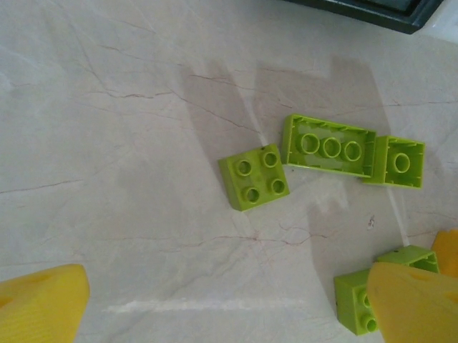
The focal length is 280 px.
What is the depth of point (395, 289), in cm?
7.9
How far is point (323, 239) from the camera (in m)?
0.190
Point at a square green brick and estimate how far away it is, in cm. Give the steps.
Position in the image: (254, 177)
Opposite edges: (225, 187), (283, 170)
Apparent size = √((283 − 225)² + (187 − 170)²) = 60 px
Real size ≈ 3.5 cm
Distance = focal length × real size / apparent size = 280 × 3.5 / 60 = 16.3 cm
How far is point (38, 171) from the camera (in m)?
0.147
